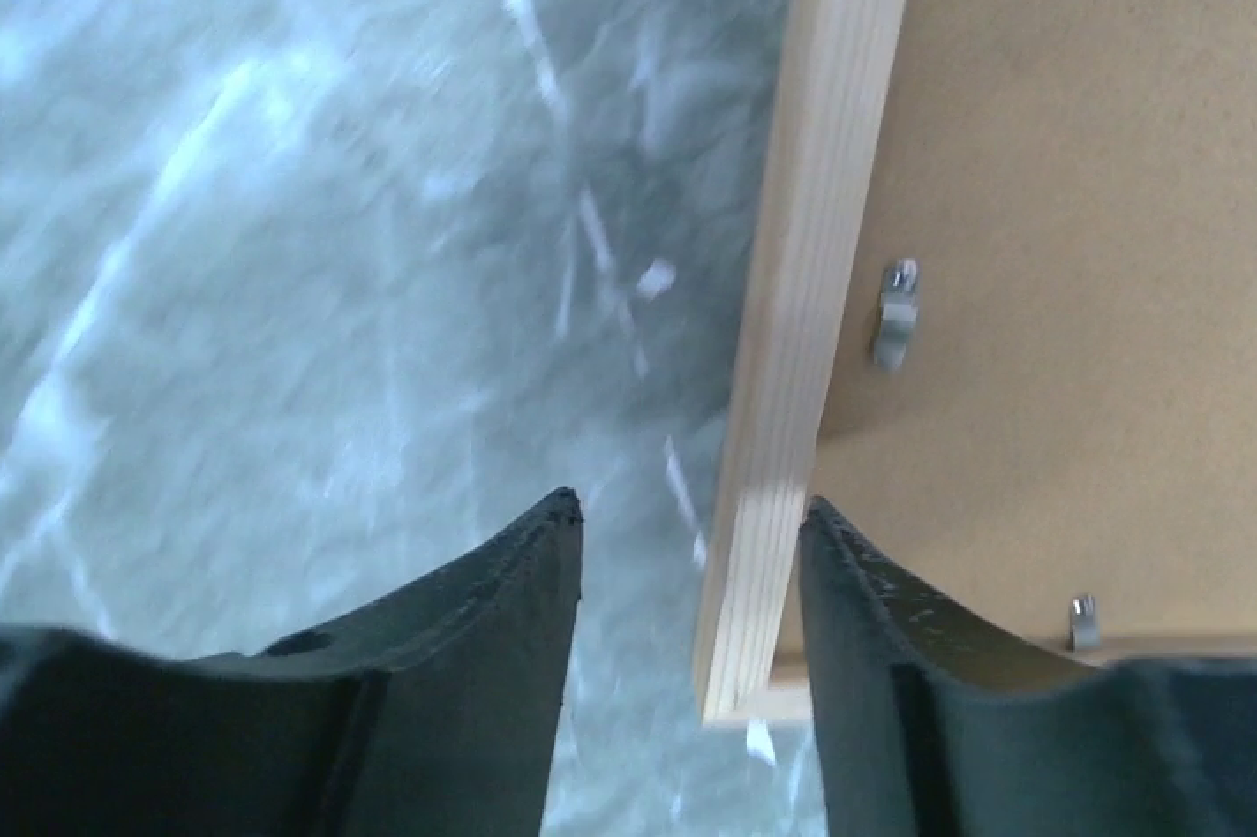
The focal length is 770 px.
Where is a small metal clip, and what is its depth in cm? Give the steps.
Position in the image: (899, 279)
Opposite edges: (890, 370), (905, 258)
Span in the image = √((905 − 890)² + (370 − 258)²) = 113 px
True span ≈ 2.3 cm
Depth = focal length × true span / span in the image = 770 × 2.3 / 113 = 15.7 cm
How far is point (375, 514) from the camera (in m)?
0.168
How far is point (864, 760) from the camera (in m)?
0.079
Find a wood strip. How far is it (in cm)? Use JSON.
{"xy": [843, 23], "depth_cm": 12.3}
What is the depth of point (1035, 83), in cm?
14.2
